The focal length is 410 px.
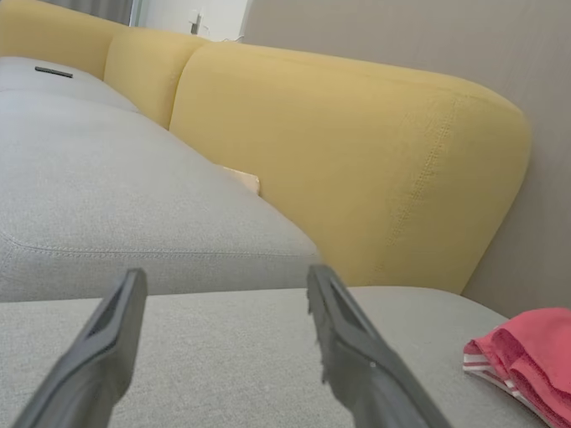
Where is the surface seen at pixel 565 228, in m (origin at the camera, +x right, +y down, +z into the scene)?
(0.500, 0.028, 0.806)

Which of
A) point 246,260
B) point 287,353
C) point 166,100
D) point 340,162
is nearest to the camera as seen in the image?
point 287,353

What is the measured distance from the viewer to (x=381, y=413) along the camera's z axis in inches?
2.67

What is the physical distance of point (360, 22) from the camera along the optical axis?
125.7cm

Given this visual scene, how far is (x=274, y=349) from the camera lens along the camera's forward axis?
0.335 metres

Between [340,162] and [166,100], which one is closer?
[340,162]

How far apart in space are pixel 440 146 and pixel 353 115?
182 mm

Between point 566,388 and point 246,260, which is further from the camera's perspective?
point 246,260

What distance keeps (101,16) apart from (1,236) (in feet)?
10.810

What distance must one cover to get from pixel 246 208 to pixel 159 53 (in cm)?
119.9

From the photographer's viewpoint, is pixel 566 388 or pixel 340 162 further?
pixel 340 162

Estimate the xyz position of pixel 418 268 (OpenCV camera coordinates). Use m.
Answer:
(0.239, 0.101, 0.784)

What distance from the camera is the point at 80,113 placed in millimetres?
1053

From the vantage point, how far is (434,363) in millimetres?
403

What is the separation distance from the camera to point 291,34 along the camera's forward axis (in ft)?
4.999

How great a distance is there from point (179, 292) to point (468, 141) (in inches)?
20.31

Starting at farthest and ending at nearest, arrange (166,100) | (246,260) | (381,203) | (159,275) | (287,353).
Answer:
(166,100) → (381,203) → (246,260) → (159,275) → (287,353)

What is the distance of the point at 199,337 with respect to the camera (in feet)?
1.053

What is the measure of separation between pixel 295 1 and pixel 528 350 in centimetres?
145.3

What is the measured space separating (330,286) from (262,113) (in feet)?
3.280

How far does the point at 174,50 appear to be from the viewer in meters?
1.579

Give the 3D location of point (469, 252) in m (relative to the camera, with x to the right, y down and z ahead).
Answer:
(0.351, 0.077, 0.847)

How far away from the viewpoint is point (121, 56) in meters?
2.152
